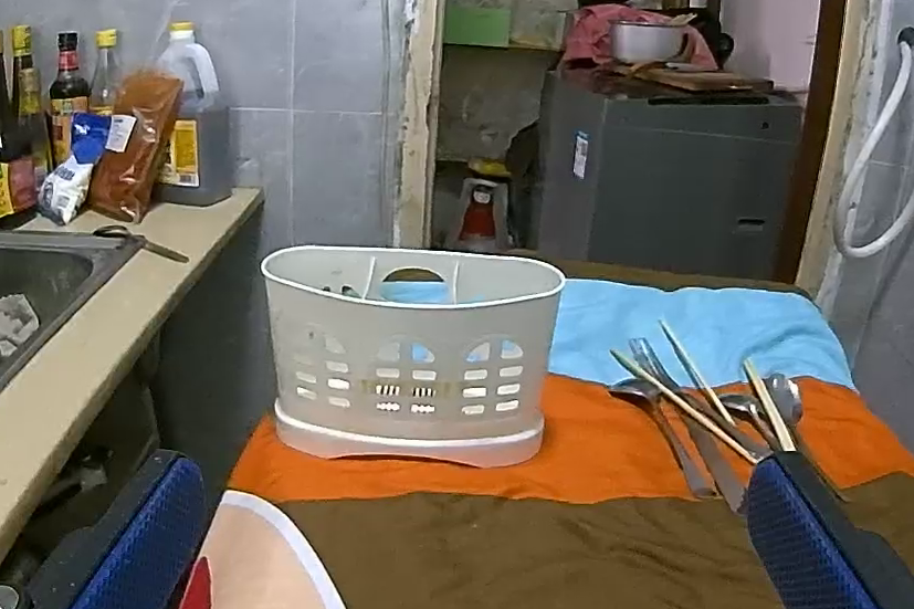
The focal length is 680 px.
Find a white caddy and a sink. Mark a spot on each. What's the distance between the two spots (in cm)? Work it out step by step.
White caddy: pixel (413, 353), depth: about 40.4 cm
Sink: pixel (64, 274), depth: about 73.9 cm
Difference in the image plane: about 47.3 cm
Depth difference = 73.9 - 40.4 = 33.5 cm
Straight-line distance = sqrt(difference in the image plane^2 + depth difference^2) = sqrt(47.3^2 + 33.5^2) = 58.0 cm
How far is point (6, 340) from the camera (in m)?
0.678
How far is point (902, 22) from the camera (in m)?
0.912
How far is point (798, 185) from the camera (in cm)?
115.3
